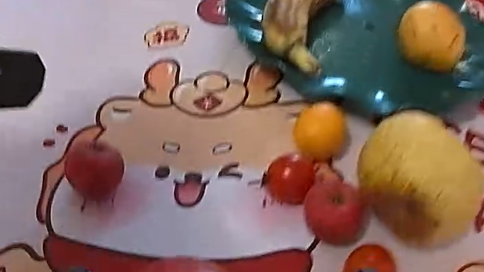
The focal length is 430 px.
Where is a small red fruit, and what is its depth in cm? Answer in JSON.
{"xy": [94, 167], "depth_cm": 22.9}
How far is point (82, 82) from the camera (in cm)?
31.0
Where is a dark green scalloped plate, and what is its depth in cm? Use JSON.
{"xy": [367, 75], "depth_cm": 29.9}
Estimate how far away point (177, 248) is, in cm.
22.7
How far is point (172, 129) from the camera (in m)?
0.280
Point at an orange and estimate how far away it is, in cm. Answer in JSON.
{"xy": [320, 125], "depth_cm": 24.8}
